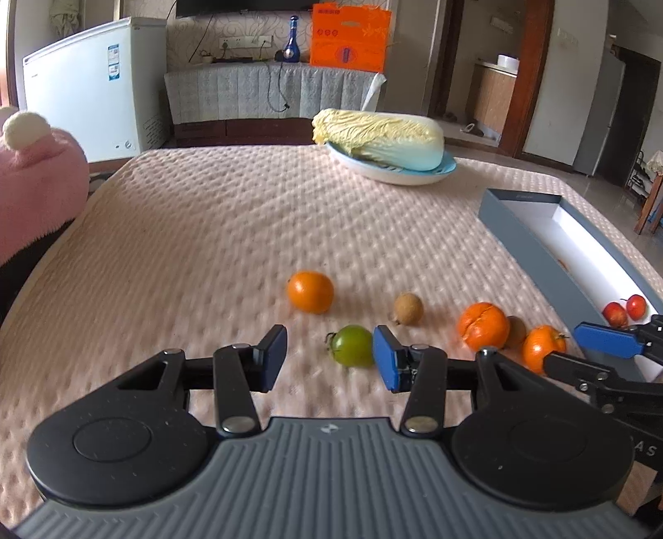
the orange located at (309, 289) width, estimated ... 34 millimetres
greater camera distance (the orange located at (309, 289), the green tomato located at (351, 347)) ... The orange
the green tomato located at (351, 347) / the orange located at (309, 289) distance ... 53 millimetres
